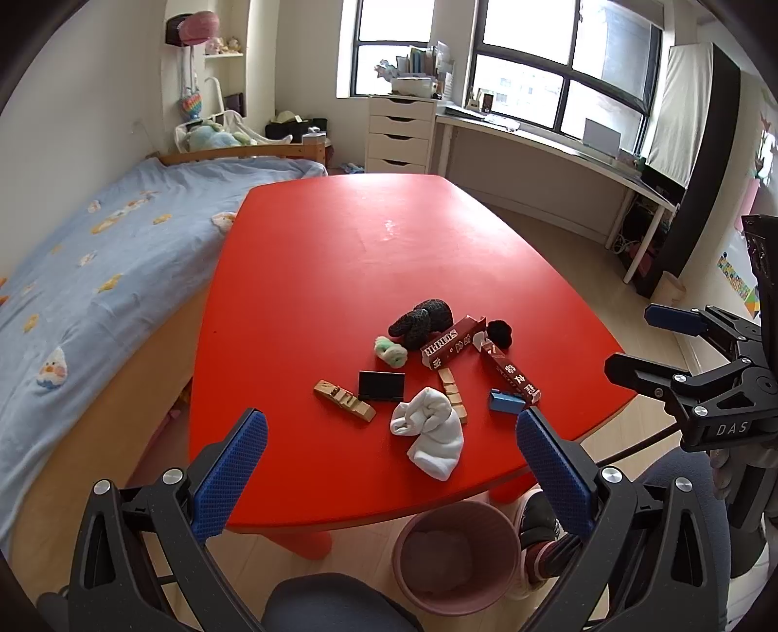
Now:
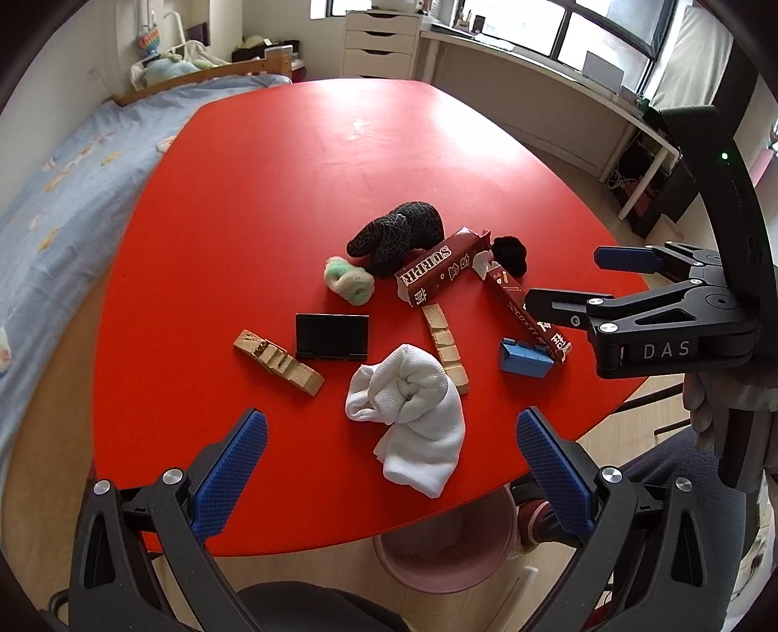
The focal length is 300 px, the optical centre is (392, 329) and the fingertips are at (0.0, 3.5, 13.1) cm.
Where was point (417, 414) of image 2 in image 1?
[433, 426]
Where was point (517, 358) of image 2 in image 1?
[500, 401]
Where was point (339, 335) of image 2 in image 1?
[386, 385]
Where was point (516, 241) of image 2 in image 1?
[503, 323]
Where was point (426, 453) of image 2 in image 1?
[439, 451]
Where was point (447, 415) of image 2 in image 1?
[452, 429]
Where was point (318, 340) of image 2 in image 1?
[373, 387]
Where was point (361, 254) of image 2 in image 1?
[398, 335]
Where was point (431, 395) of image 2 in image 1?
[442, 415]
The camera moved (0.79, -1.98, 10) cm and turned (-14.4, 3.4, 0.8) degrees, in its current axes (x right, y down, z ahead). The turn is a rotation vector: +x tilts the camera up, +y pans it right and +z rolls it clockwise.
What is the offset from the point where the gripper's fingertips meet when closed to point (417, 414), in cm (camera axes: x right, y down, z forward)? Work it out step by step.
Match in image 1: (433, 426)
Lens distortion: small
Corrected for the turn = (433, 426) rotated by (14.4, -3.4, -0.8) degrees = (414, 347)
Shift in y = 347 − 414 = -67 px
Pixels from centre = 347 − 329 = 18 px
Depth = (focal length × move down − pixels from centre × move ahead) ÷ shift = (300 × (-1.98) − 18 × 10) ÷ (-67) = (-594 − 180) ÷ (-67) = -774 ÷ (-67) = 11.6 cm
Right of the camera = (x − centre x) × depth ÷ focal length = (417 − 392) × 11.6 ÷ 300 = 1.0 cm
Down from the camera = (y − centre y) × depth ÷ focal length = (414 − 329) × 11.6 ÷ 300 = 3.3 cm
Offset = (right, down, depth) − fingertips = (1.0, 3.3, 11.6) − (0.0, 3.5, 13.1) = (1.0, -0.2, -1.5) cm
Would the fingertips close on that exact spot? yes
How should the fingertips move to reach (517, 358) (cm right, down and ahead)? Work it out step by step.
Match in image 1: (500, 401)
Lens distortion: small
Corrected for the turn = (500, 401) rotated by (14.4, -3.4, -0.8) degrees = (478, 322)
Shift in x = 478 − 517 = -39 px
Pixels from centre = 478 − 392 = 86 px
Depth = (focal length × move right − pixels from centre × move ahead) ÷ shift = (300 × 0.79 − 86 × 10) ÷ (-39) = (237 − 860) ÷ (-39) = -623 ÷ (-39) = 16.0 cm
Right of the camera ≈ 7.1 cm
Down from the camera ≈ 1.7 cm
Offset = (right, down, depth) − fingertips = (7.1, 1.7, 16.0) − (0.0, 3.5, 13.1) = (7.1, -1.8, 2.9) cm
Would the fingertips close on that exact spot? no
